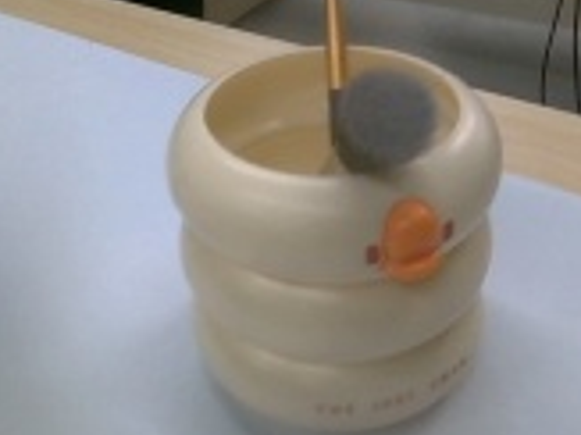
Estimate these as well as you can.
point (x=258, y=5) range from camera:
219.0 cm
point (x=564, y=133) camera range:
43.2 cm
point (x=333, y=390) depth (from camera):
24.1 cm
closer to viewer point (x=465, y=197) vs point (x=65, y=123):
point (x=465, y=197)
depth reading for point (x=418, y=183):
20.6 cm
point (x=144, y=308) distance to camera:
31.2 cm
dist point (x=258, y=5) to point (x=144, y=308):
198.7 cm
